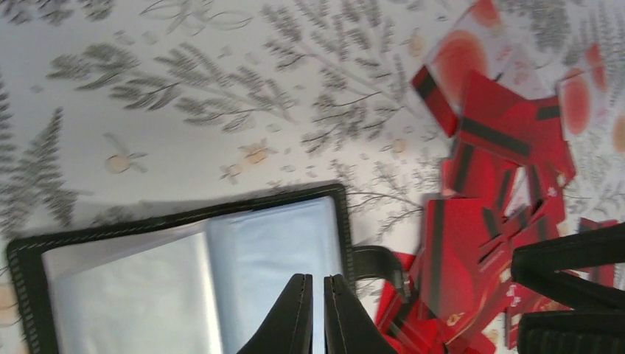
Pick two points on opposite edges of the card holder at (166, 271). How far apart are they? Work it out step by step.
Real size: about 18.3 cm
Edges: (22, 321), (388, 257)
Size in pixels = sqrt((388 - 22)^2 + (321 - 257)^2) = 372 px
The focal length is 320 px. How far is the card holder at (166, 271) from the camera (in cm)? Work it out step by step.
Depth = focal length * real size / size in pixels = 320 * 18.3 / 372 = 15.7 cm
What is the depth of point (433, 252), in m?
0.22
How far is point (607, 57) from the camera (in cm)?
31.9
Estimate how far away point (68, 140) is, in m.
0.13
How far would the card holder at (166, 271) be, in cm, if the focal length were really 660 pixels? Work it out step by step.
Depth = focal length * real size / size in pixels = 660 * 18.3 / 372 = 32.5 cm
